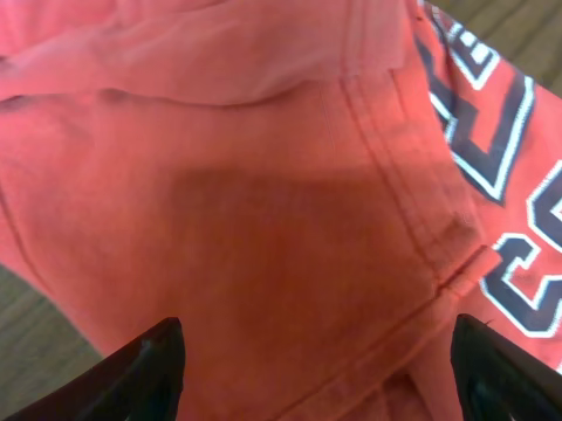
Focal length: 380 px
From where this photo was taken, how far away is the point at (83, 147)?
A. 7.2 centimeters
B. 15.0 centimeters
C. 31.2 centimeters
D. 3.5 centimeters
B.
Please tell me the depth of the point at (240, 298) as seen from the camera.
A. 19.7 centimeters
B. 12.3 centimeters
B.
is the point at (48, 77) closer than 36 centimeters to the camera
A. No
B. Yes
B.
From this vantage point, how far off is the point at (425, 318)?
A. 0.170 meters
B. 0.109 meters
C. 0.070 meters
B.
